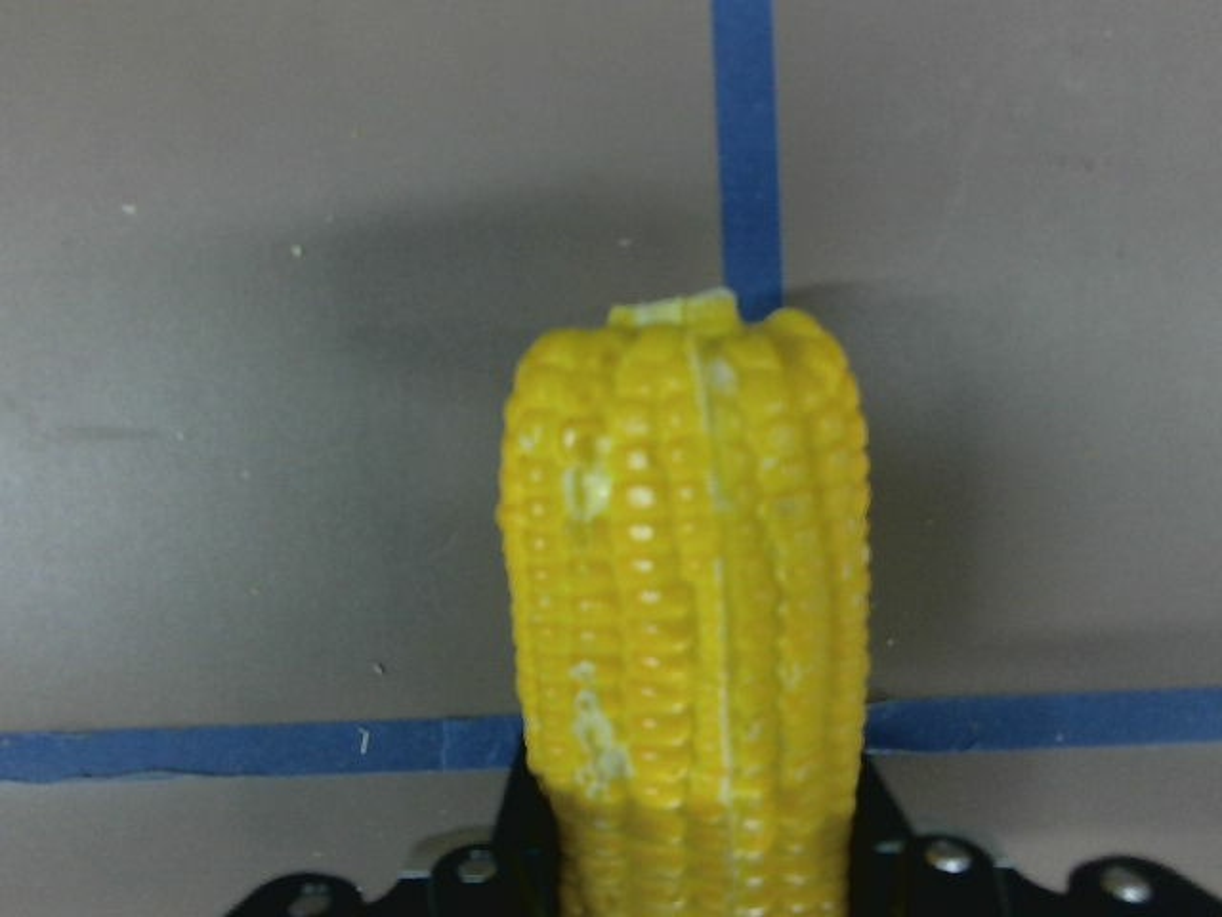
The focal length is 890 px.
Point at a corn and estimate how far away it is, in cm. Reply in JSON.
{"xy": [684, 491], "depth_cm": 11.4}
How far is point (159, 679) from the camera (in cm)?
17.1
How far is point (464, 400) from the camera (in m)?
0.161
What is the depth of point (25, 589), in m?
0.170
